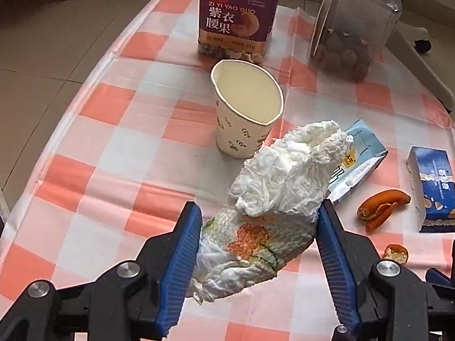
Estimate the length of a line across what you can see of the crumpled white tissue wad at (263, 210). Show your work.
Physical span ≈ 3.8 cm
Edge pixels: (230, 188), (312, 242)
Apparent span = √((312 − 230)² + (242 − 188)²) = 98 px
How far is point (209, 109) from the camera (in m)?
0.368
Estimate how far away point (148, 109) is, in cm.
35.6
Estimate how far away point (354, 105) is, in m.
0.402
